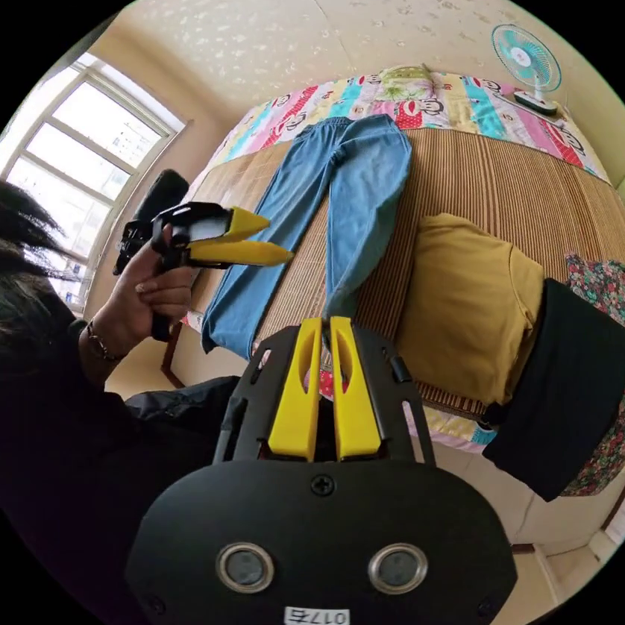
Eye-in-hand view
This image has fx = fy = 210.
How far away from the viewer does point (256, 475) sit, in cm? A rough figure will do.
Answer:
4 centimetres.
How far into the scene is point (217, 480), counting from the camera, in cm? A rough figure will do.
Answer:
4 centimetres.
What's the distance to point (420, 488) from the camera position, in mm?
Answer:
38 millimetres.
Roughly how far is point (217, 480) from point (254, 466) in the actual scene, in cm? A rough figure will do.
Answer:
1 centimetre.
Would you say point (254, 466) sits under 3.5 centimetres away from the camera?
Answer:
No.
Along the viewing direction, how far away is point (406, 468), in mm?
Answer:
43 millimetres.
